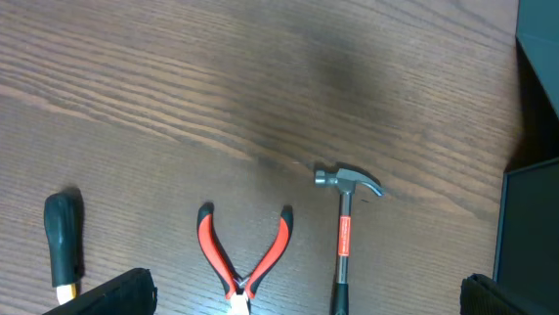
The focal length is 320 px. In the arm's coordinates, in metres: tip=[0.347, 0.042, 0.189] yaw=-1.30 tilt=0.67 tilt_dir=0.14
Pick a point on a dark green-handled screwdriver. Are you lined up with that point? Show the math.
Dark green-handled screwdriver: pixel (64, 203)
Spot straight below the gripper: (286, 259)
Gap right in the picture ≈ -0.188 m
Gap up in the picture ≈ 0.043 m
Picture right, in the arm's axes = (cos(yaw), sin(yaw)) = (cos(-1.30), sin(-1.30)) = (0.267, -0.964)
Picture up, in the arm's axes = (-sin(yaw), cos(yaw)) = (0.964, 0.267)
Move = gap right · picture right + gap up · picture up = -0.188 · (0.267, -0.964) + 0.043 · (0.964, 0.267) = (-0.009, 0.193) m
Goal = tip + move = (0.347, 0.042) + (-0.009, 0.193) = (0.338, 0.235) m
Distance to move = √((-0.009)² + 0.193²) = 0.193 m
Lined up (within 0.02 m)? 0.193 ≥ 0.02, so no
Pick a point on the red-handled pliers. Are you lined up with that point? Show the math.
Red-handled pliers: pixel (239, 287)
Spot straight below the gripper: (286, 259)
Gap right in the picture ≈ -0.040 m
Gap up in the picture ≈ -0.024 m
Picture right, in the arm's axes = (cos(yaw), sin(yaw)) = (cos(-1.30), sin(-1.30)) = (0.267, -0.964)
Picture up, in the arm's axes = (-sin(yaw), cos(yaw)) = (0.964, 0.267)
Move = gap right · picture right + gap up · picture up = -0.040 · (0.267, -0.964) + (-0.024) · (0.964, 0.267) = (-0.034, 0.032) m
Goal = tip + move = (0.347, 0.042) + (-0.034, 0.032) = (0.313, 0.074) m
Distance to move = √((-0.034)² + 0.032²) = 0.047 m
Lined up (within 0.02 m)? 0.047 ≥ 0.02, so no
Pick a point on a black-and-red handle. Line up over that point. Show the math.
Black-and-red handle: pixel (272, 257)
Spot straight below the gripper: (286, 259)
Gap right in the picture ≈ -0.013 m
Gap up in the picture ≈ 0.002 m
Picture right, in the arm's axes = (cos(yaw), sin(yaw)) = (cos(-1.30), sin(-1.30)) = (0.267, -0.964)
Picture up, in the arm's axes = (-sin(yaw), cos(yaw)) = (0.964, 0.267)
Move = gap right · picture right + gap up · picture up = -0.013 · (0.267, -0.964) + 0.002 · (0.964, 0.267) = (-0.002, 0.013) m
Goal = tip + move = (0.347, 0.042) + (-0.002, 0.013) = (0.345, 0.055) m
Distance to move = √((-0.002)² + 0.013²) = 0.013 m
Already lined up (within 0.02 m)? 0.013 < 0.02, so yes
